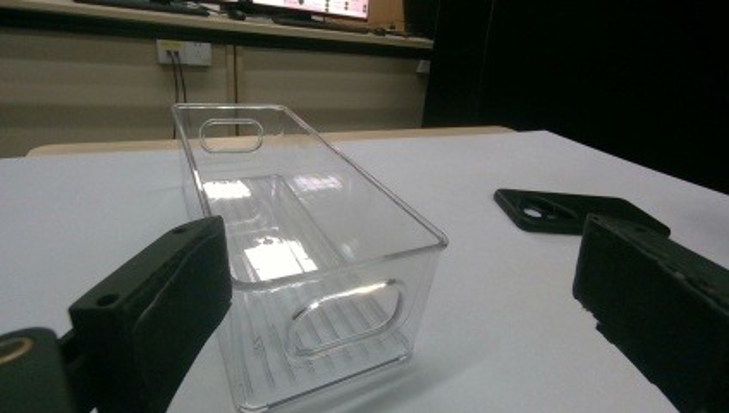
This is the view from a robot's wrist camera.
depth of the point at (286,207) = 34 cm
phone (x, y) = (573,210)
